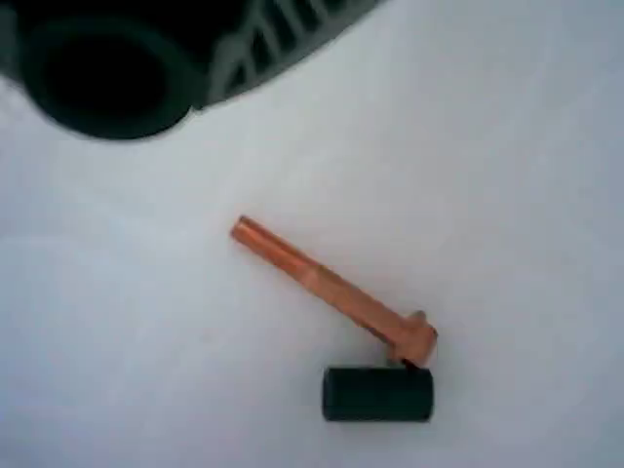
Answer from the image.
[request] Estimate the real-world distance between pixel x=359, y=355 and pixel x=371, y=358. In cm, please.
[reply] 0.9 centimeters.
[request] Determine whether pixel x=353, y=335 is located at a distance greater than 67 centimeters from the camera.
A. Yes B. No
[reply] B. No
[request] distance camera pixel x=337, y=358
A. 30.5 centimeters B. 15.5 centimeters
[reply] A. 30.5 centimeters
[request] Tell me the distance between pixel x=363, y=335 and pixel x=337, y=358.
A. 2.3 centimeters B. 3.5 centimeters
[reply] A. 2.3 centimeters
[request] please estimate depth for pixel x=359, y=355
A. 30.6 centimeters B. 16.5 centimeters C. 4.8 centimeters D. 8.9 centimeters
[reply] A. 30.6 centimeters
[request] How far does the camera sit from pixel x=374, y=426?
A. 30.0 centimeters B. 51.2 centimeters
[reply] A. 30.0 centimeters
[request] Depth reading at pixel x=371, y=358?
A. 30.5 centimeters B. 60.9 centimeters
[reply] A. 30.5 centimeters
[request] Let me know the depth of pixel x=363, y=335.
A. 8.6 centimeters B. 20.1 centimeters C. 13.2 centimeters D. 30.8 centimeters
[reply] D. 30.8 centimeters
